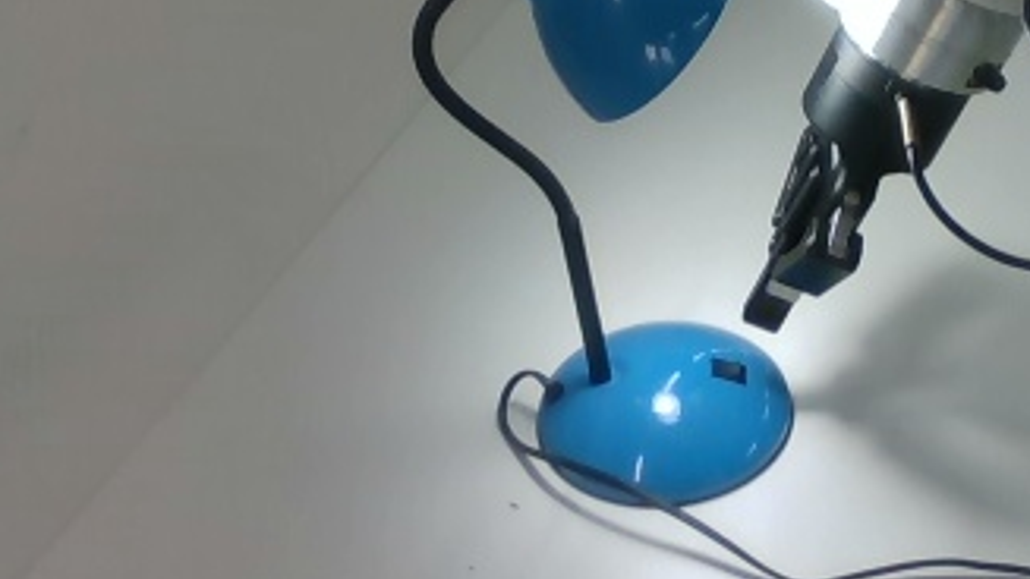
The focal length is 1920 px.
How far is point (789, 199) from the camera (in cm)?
99.0
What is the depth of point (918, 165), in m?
0.94
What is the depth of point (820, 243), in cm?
93.0
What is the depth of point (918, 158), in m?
0.94
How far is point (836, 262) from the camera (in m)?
0.93
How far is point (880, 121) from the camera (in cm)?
92.0
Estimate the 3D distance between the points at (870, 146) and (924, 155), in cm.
3.0
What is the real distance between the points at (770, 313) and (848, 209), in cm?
9.2
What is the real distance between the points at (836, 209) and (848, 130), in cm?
4.1
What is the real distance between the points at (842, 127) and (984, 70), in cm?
7.4
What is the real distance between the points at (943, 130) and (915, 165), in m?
0.02
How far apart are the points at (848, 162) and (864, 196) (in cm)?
2.0
